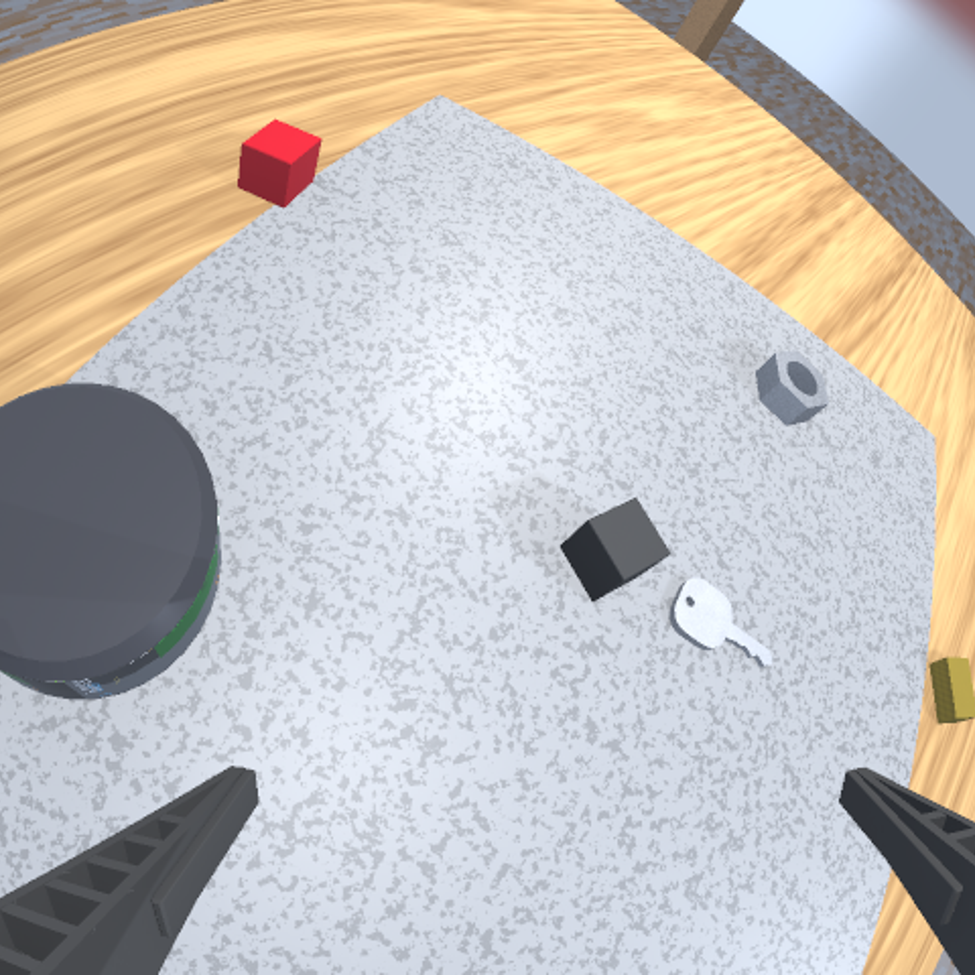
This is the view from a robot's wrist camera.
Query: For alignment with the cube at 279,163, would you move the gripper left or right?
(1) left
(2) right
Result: (1)
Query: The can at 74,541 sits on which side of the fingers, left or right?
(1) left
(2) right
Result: (1)
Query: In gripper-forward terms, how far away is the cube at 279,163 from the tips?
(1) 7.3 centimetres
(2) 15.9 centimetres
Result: (2)
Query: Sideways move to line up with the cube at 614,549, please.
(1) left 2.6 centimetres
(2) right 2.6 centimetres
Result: (2)
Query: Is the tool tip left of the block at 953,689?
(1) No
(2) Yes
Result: (2)
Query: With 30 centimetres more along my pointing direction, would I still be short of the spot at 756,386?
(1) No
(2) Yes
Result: (1)
